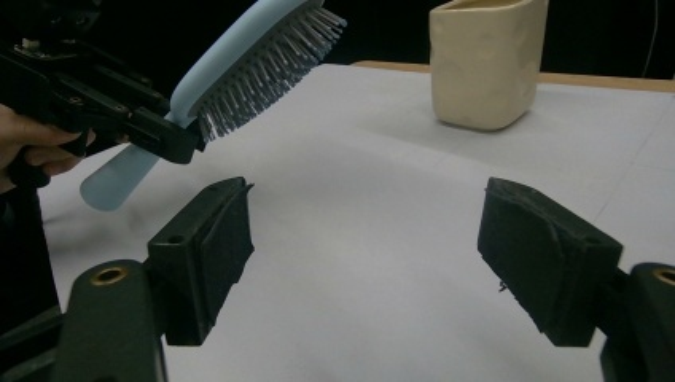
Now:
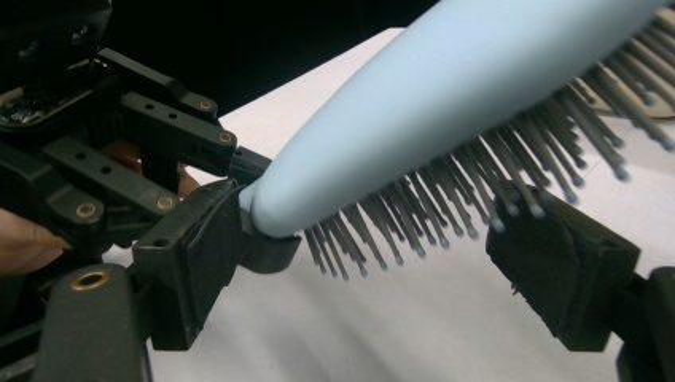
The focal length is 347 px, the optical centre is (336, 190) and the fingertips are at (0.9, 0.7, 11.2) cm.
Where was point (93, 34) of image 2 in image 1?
[86, 24]
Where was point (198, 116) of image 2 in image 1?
[139, 83]
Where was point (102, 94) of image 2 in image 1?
[82, 59]
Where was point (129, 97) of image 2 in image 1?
[97, 66]
